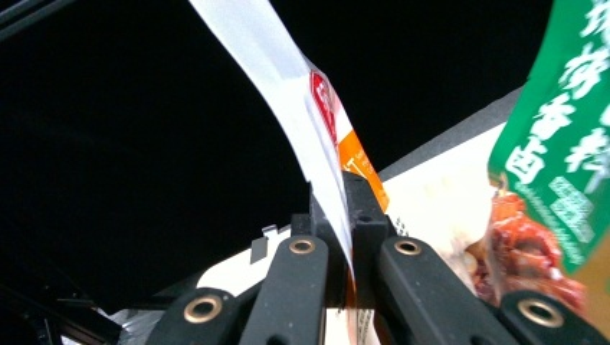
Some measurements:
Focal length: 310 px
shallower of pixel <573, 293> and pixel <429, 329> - Pixel <429, 329>
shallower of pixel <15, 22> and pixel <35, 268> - Pixel <15, 22>
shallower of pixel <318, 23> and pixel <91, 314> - Pixel <318, 23>
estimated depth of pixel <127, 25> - 672 millimeters
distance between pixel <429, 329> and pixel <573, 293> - 140 millimeters
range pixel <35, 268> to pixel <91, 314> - 270 millimeters
